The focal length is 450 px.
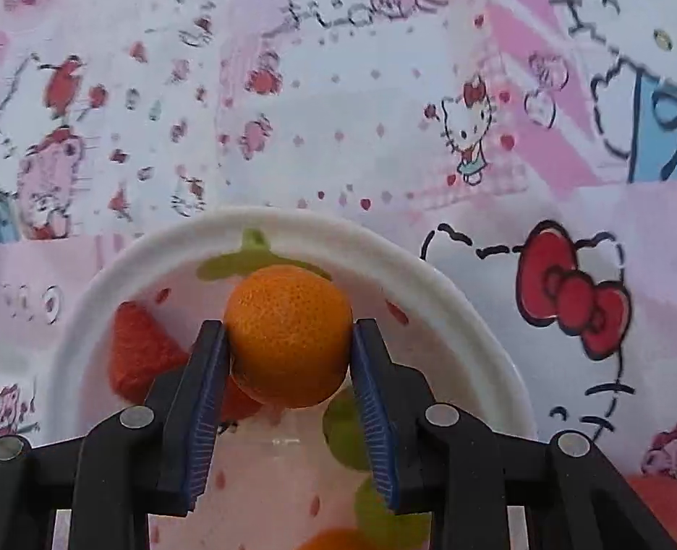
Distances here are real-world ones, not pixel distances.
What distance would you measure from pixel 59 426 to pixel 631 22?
0.29 meters

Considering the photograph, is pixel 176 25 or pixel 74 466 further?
pixel 176 25

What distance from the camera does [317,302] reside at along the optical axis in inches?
4.61

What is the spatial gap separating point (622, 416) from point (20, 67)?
0.37 m

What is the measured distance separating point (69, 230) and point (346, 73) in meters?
0.14

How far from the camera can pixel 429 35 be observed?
0.15 meters

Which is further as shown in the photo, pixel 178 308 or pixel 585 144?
pixel 178 308

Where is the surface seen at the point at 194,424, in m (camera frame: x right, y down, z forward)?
(-0.026, 0.029, 0.077)

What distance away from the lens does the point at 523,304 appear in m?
0.13

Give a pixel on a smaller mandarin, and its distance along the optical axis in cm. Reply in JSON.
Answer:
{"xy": [289, 334], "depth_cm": 11.2}

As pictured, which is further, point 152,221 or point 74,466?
point 152,221

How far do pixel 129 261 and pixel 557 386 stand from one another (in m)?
0.16

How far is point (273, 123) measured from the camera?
0.16 m

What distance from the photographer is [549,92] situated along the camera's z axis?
0.419ft

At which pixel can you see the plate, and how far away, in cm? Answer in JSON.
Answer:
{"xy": [283, 489], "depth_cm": 16.1}

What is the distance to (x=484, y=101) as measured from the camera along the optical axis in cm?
13.7

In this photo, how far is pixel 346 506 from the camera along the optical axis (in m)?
0.15

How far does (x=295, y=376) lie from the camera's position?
4.45 inches

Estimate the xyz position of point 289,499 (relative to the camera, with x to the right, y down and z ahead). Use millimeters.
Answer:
(-17, 89, 159)
